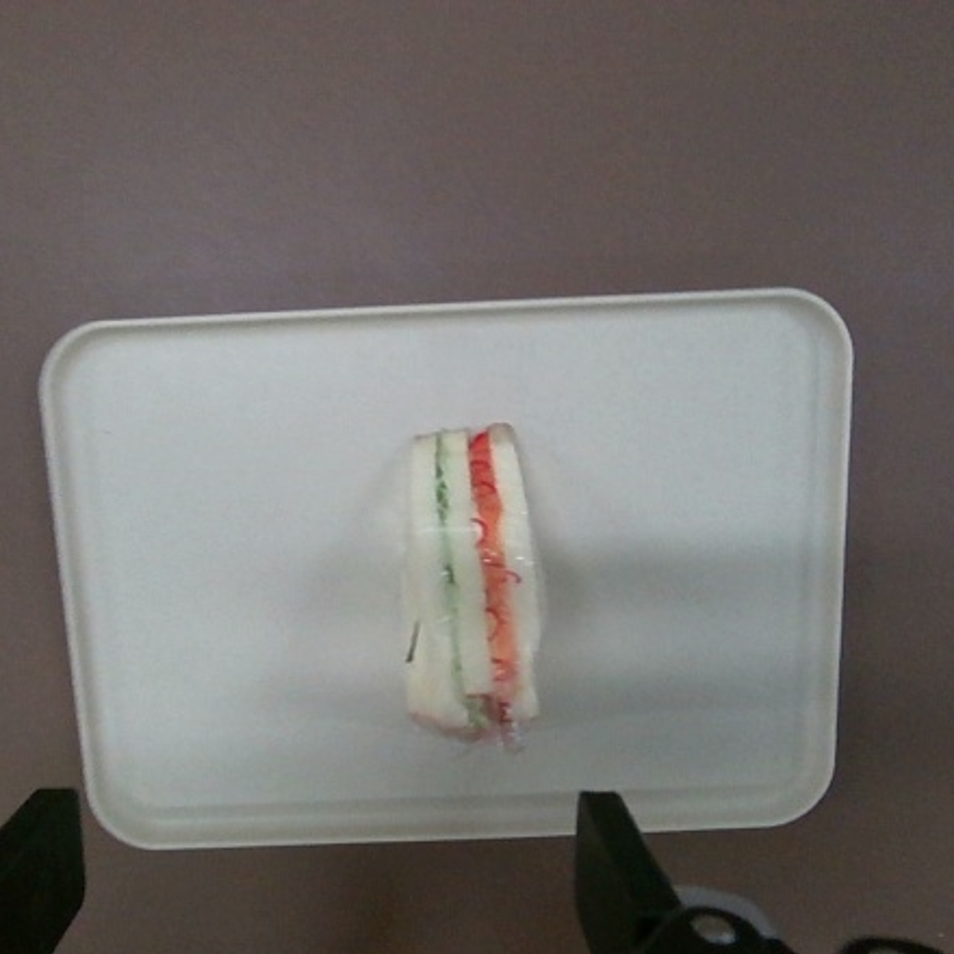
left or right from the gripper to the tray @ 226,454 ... left
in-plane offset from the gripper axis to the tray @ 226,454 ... left: 6.8 cm, then up: 4.9 cm
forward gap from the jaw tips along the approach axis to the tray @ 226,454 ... 25.0 cm
